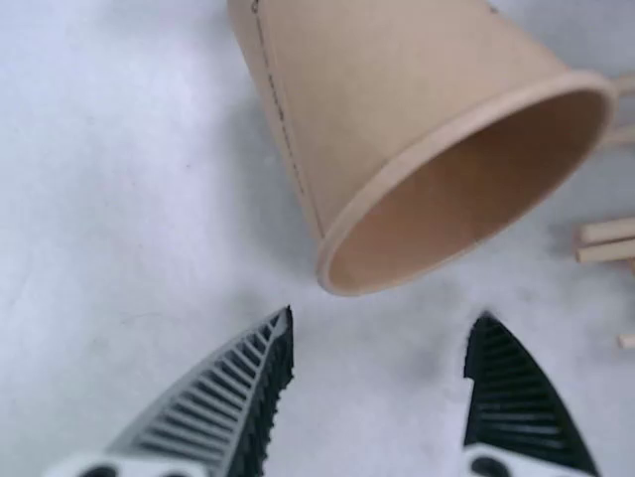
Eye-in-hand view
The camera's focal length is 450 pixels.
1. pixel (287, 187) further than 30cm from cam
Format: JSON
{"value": false}
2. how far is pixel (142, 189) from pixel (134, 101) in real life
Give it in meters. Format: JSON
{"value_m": 0.034}
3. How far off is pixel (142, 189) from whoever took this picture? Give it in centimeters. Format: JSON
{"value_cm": 16.6}
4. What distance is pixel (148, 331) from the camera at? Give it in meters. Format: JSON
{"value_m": 0.163}
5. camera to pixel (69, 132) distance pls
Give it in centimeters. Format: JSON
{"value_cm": 17.2}
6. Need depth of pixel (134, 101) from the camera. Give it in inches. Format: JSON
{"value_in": 6.7}
